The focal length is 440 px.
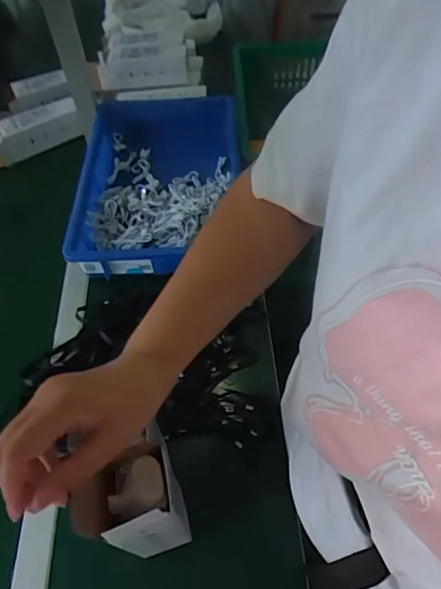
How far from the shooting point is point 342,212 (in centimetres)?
22.7

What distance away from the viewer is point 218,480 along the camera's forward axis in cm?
55.5

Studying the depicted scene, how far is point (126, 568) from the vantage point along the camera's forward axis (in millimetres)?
517

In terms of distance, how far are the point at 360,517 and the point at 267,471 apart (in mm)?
224

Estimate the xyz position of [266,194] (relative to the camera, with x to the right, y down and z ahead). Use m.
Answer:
(0.038, -0.083, 0.363)

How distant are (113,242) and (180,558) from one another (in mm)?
482

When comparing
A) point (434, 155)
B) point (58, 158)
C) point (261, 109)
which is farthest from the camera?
point (261, 109)

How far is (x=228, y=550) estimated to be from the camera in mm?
519

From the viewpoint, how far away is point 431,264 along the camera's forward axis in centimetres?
19.5

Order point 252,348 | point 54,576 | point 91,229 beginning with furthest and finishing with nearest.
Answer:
point 91,229 > point 252,348 > point 54,576

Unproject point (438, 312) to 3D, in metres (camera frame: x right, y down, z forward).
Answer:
(0.095, 0.008, 0.190)

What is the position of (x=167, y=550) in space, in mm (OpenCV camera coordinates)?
(-62, 303, 519)

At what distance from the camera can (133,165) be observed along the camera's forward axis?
0.908 metres

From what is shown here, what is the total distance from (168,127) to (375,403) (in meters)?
0.853

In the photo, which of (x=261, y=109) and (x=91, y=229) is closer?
(x=91, y=229)

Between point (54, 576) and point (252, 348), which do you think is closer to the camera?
point (54, 576)

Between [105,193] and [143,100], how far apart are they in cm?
25.6

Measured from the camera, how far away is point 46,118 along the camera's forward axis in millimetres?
948

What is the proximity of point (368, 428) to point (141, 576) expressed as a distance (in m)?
0.426

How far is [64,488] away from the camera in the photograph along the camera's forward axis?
283mm

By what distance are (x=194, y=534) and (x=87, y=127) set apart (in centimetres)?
84.1

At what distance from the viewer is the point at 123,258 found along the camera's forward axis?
695mm
